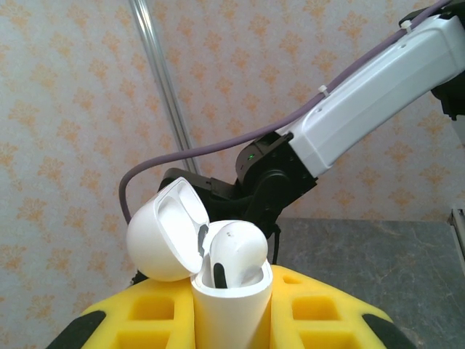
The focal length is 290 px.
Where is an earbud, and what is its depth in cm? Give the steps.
Pixel: (240, 246)
Endpoints: (210, 254), (266, 254)
Apparent size = 266 - 210 = 56 px
True size ≈ 1.5 cm
Depth = focal length * true size / apparent size = 290 * 1.5 / 56 = 7.8 cm
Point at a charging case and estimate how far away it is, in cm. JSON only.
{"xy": [162, 238], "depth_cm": 6.3}
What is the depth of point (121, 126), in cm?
77.6
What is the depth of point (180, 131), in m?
0.937
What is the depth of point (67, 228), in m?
0.641
